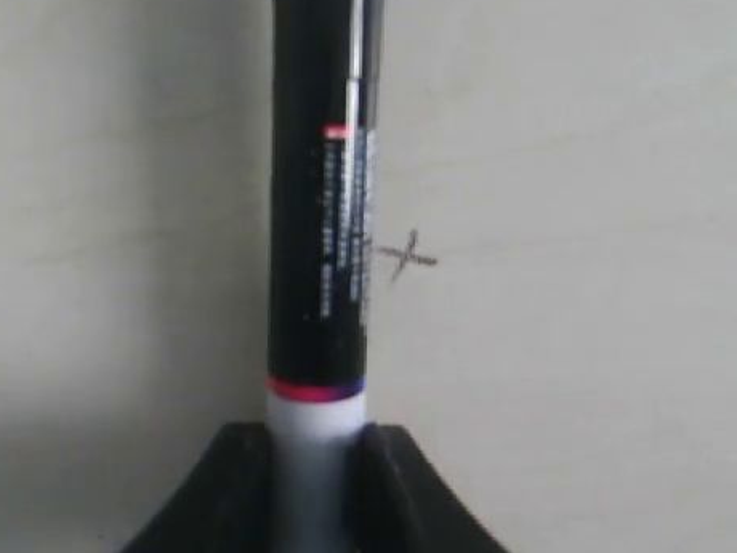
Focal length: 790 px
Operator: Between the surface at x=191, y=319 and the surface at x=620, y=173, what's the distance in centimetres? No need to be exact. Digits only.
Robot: 7
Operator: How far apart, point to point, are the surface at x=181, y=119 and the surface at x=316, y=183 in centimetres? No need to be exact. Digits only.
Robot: 3
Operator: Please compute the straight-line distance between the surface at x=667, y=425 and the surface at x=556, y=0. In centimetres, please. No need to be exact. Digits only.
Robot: 7
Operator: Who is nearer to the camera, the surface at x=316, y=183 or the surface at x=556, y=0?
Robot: surface at x=316, y=183
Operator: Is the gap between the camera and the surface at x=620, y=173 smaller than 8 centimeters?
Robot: no
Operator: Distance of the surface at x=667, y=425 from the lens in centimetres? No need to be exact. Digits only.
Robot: 14
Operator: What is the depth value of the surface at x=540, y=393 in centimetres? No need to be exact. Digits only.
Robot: 13
